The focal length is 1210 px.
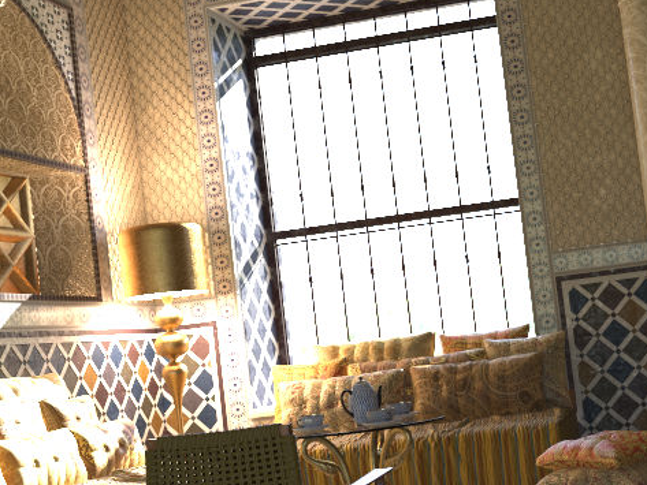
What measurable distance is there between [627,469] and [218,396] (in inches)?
186

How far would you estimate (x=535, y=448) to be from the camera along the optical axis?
9471 mm

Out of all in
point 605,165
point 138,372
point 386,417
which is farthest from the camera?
point 138,372

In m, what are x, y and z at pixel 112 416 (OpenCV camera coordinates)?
(-1.84, 1.53, 10.94)

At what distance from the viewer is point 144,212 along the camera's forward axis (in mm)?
12101

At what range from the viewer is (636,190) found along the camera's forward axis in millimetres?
10635

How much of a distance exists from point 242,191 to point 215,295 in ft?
3.72

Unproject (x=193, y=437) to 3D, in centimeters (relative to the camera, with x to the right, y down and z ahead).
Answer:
(-51, 77, 487)

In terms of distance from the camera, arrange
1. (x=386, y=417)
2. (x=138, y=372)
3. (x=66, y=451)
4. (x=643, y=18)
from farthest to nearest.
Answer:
(x=138, y=372) → (x=643, y=18) → (x=66, y=451) → (x=386, y=417)

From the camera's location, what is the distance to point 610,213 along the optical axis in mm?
10698

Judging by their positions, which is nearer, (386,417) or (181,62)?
(386,417)

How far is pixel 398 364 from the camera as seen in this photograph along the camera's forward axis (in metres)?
10.8

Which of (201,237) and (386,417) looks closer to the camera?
(386,417)

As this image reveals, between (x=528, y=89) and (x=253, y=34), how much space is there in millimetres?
3311

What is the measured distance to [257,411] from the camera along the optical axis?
38.1ft

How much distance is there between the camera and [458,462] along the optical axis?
379 inches

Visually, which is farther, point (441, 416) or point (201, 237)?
point (201, 237)

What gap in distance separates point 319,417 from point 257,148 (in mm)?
5268

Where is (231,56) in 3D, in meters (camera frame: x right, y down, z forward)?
(-0.91, -1.88, 12.51)

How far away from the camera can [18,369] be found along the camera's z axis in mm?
9659

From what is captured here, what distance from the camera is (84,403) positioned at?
9539 mm

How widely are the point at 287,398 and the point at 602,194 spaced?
3349mm

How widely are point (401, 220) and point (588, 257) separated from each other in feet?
7.40
